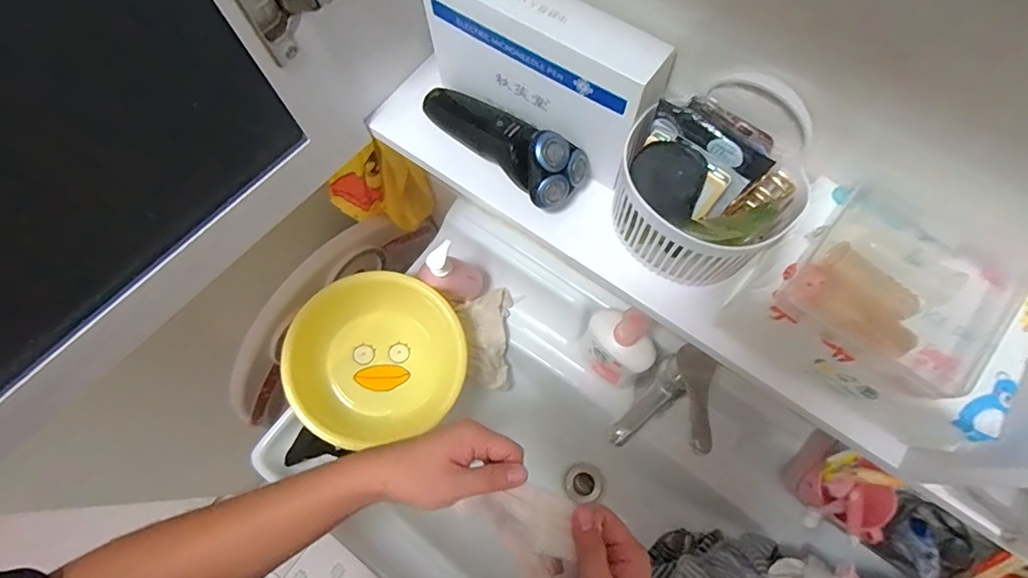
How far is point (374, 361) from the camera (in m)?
0.60
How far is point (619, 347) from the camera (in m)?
0.61
